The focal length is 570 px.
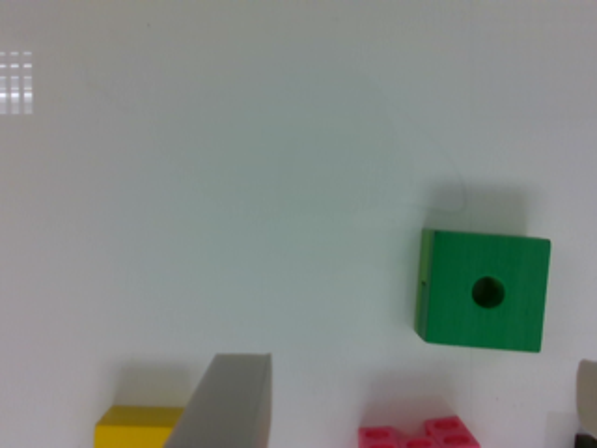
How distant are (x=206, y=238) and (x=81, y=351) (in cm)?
9.2

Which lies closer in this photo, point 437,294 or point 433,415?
point 437,294

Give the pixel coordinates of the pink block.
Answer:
(420,435)

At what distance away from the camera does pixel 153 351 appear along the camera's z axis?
0.316 m

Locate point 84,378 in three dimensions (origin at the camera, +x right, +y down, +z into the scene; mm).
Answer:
(-118, 85, 316)

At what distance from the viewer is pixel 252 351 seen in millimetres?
317

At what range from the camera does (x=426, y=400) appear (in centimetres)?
31.8

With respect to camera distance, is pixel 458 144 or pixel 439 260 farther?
pixel 458 144

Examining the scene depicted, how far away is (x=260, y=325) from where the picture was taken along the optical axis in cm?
31.6

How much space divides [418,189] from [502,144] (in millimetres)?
52

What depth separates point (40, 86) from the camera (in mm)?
315

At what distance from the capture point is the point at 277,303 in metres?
0.316

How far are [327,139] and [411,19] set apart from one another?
0.080 m

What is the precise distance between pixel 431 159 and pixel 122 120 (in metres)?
0.171

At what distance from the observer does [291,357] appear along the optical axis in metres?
0.316

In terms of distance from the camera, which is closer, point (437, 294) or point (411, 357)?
point (437, 294)

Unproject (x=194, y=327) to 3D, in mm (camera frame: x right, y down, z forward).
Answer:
(-58, 58, 316)

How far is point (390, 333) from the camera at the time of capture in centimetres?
31.7
